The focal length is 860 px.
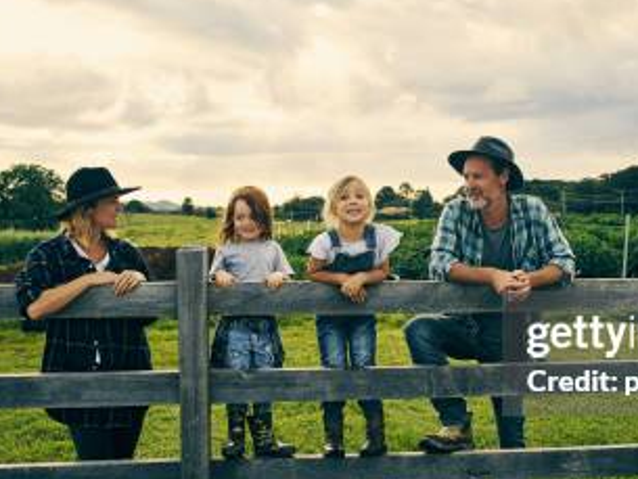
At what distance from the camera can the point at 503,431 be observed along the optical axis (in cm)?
499

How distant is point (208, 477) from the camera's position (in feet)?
14.3

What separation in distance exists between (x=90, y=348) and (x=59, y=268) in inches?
17.8

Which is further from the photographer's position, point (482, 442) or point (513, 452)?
point (482, 442)

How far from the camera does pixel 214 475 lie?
4.43m

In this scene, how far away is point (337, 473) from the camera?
4.41 metres

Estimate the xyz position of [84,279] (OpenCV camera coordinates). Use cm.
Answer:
(-113, 19, 428)

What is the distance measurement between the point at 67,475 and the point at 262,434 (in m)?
0.97

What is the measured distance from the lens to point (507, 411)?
16.2ft

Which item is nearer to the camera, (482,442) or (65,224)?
(65,224)

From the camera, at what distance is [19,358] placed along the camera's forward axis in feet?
43.0

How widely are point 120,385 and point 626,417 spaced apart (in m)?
5.31

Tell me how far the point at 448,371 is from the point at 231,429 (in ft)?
3.99

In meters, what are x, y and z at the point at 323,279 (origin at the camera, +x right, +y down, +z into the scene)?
(0.03, 0.20, 4.43)

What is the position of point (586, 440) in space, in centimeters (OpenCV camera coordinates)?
(220, 165, 696)

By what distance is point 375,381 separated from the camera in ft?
14.3

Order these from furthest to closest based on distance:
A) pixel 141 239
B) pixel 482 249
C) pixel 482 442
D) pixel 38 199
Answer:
1. pixel 38 199
2. pixel 141 239
3. pixel 482 442
4. pixel 482 249

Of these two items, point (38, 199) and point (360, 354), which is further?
point (38, 199)

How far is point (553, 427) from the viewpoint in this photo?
7.40 metres

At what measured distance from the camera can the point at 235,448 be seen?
450 cm

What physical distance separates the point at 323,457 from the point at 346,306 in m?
0.79

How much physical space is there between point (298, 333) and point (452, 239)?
32.7ft

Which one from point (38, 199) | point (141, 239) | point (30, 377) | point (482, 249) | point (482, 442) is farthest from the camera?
point (38, 199)
